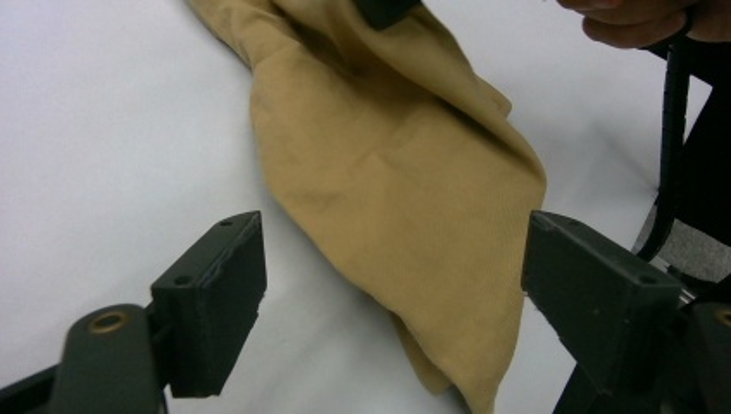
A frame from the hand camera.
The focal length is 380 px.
### Tell me which of the spot at column 328, row 371 and the cloth seen at column 388, row 173 sits nearer to the lens.
The spot at column 328, row 371.

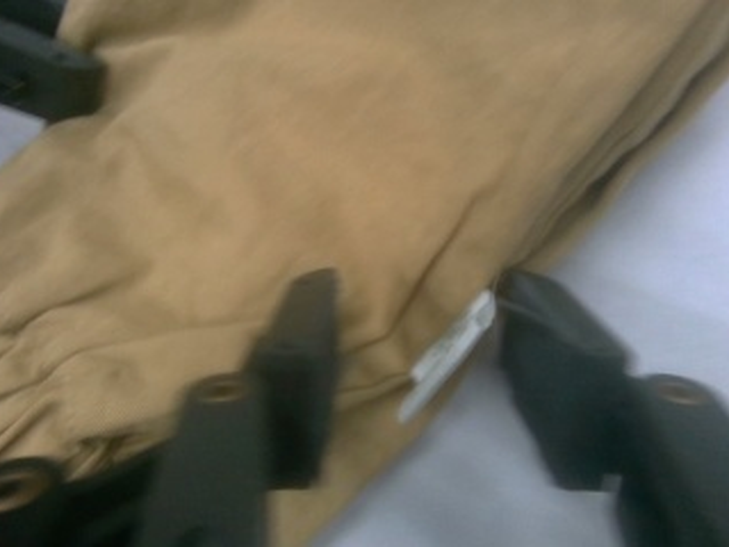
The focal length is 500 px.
### Tell me which of the spot at column 76, row 397 and the spot at column 112, row 210 sits nearer to the lens.
The spot at column 76, row 397.

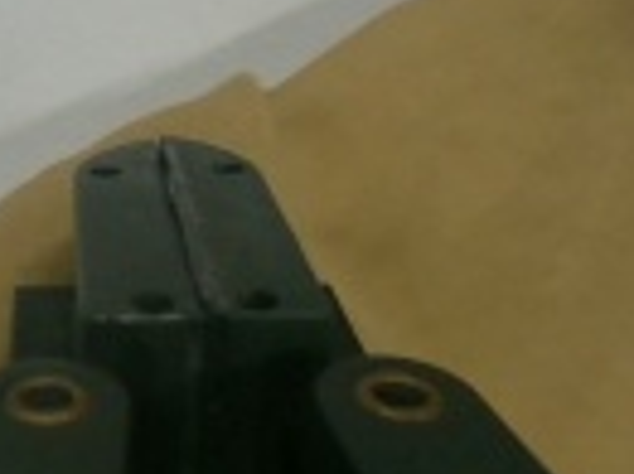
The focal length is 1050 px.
### Tell me which of the spot at column 346, row 224 and the spot at column 539, row 133 sits nearer to the lens.
The spot at column 346, row 224.

